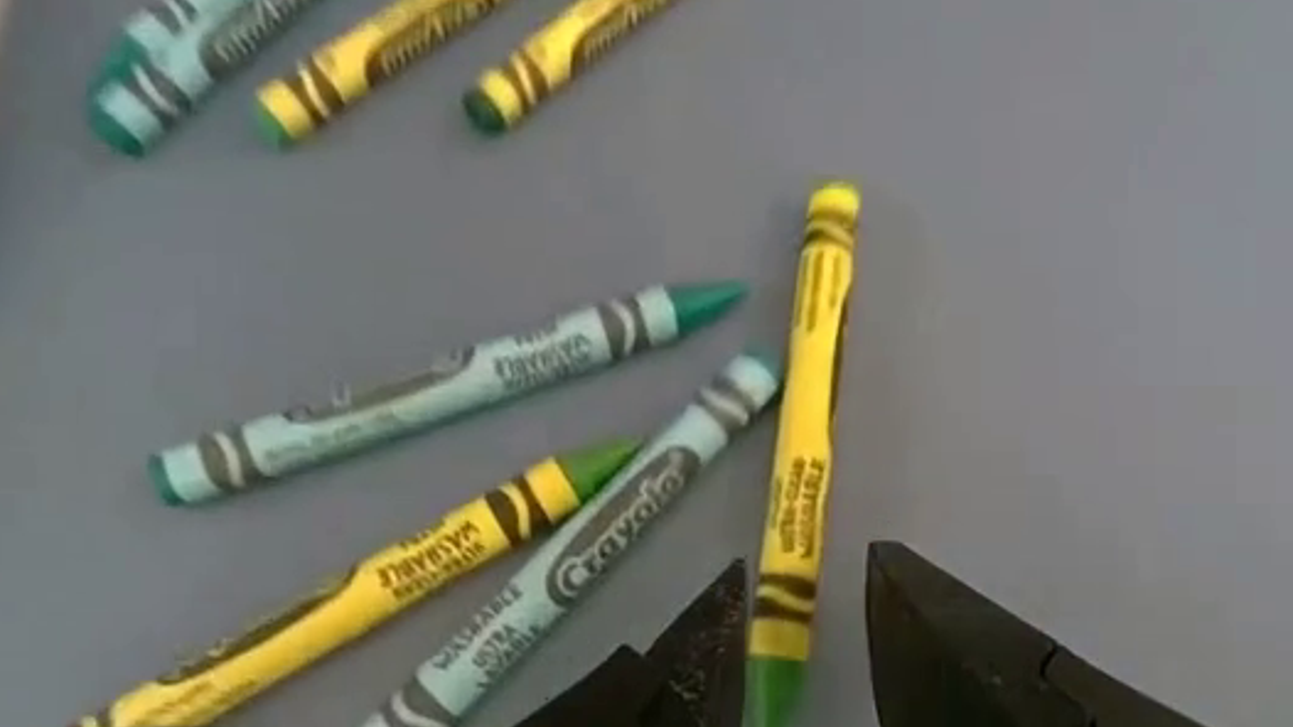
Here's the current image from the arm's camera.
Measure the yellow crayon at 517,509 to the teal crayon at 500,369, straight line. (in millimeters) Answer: I get 23 millimetres.
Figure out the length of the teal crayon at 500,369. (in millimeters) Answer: Somewhere around 93 millimetres.
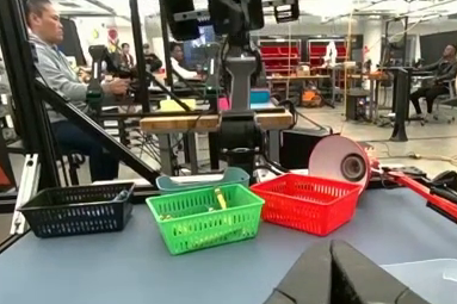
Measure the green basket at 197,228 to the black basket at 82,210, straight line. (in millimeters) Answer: I get 199 millimetres.
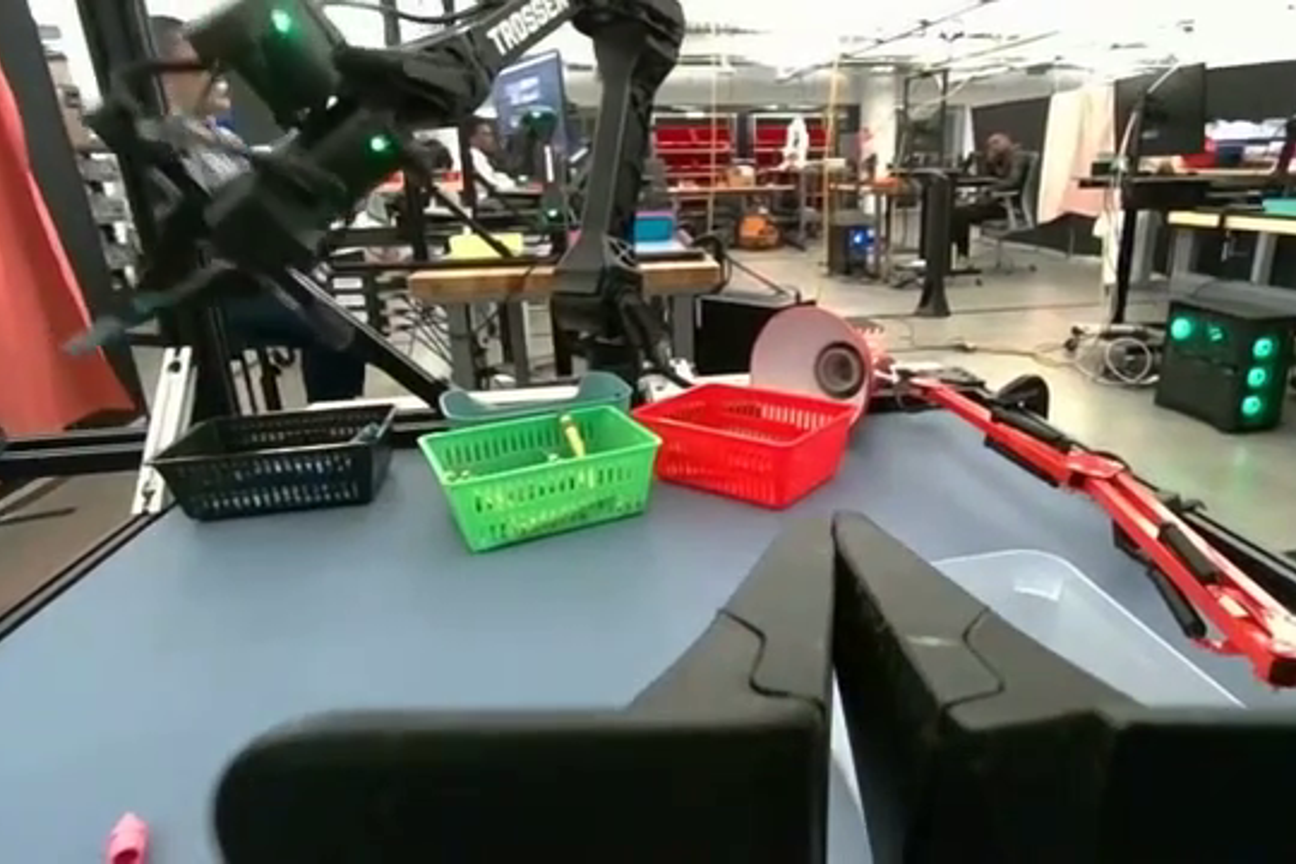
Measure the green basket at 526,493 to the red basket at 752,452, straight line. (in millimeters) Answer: I get 158 millimetres.
